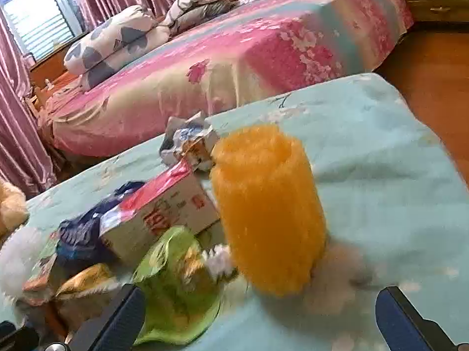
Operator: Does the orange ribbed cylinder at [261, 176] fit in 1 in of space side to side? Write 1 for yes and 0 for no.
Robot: 0
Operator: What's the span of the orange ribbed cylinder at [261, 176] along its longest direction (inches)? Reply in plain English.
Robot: The estimated length of the orange ribbed cylinder at [261, 176] is 3.3 in.
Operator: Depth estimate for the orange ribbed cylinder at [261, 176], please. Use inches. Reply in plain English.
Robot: The distance from the camera to the orange ribbed cylinder at [261, 176] comes out to 4.9 in.
